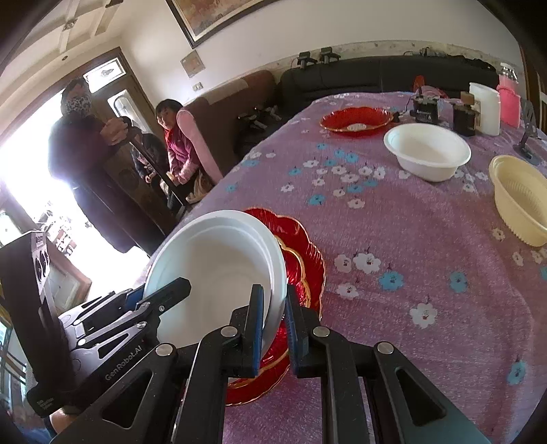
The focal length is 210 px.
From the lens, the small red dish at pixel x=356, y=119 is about 40.6 centimetres away.
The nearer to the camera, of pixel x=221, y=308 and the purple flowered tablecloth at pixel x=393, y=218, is pixel x=221, y=308.
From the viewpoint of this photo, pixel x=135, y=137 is 79.7 centimetres away.
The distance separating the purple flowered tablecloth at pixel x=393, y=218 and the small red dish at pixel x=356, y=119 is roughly 32.8 centimetres.
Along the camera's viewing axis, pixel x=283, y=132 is 48.0 centimetres out.
